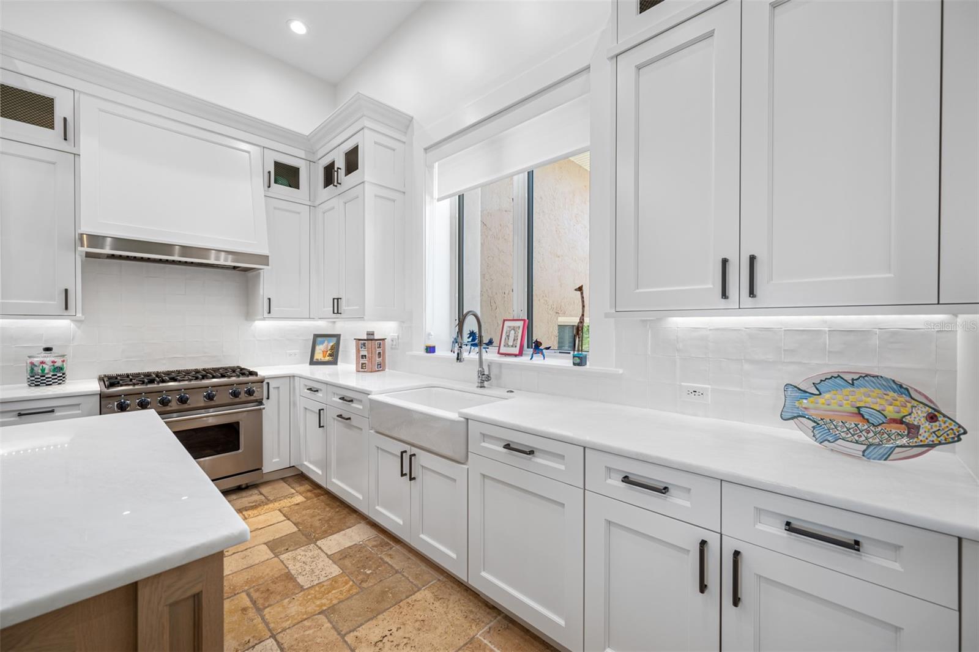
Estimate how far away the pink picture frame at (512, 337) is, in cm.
273.6
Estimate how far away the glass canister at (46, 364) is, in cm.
264.6
